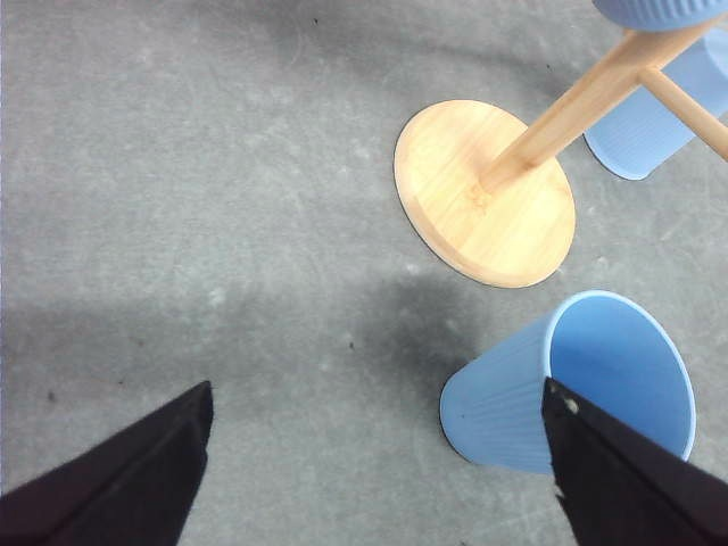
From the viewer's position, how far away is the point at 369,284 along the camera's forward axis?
1.047 feet

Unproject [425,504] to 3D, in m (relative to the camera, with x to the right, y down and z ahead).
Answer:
(0.026, 0.126, 0.281)

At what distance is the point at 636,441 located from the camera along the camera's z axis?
9.5 cm

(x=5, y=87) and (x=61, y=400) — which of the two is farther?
(x=5, y=87)

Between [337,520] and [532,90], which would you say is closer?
[337,520]

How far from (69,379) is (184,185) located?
118 millimetres

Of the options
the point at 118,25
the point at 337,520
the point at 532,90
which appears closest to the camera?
the point at 337,520

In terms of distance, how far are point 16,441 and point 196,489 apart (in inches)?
6.14

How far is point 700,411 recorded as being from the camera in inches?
15.65

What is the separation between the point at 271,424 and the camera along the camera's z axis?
26.4 centimetres

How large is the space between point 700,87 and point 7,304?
0.470 meters

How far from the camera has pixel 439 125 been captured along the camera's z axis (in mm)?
381

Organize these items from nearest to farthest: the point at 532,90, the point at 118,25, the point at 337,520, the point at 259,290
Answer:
1. the point at 337,520
2. the point at 259,290
3. the point at 118,25
4. the point at 532,90

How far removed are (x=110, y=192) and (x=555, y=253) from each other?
0.294 metres

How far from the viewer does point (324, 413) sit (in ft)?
0.910

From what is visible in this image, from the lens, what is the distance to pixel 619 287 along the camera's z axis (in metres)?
0.412

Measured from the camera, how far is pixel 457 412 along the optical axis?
0.931 ft

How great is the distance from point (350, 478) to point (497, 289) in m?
0.164

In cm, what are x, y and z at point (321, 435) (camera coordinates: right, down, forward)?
(-3.0, 8.6, 27.2)

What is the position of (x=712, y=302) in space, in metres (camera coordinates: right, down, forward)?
(0.291, 0.026, 0.454)

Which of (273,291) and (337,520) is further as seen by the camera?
(273,291)

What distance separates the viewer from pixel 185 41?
1.087ft

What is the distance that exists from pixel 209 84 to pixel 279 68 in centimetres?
5.2
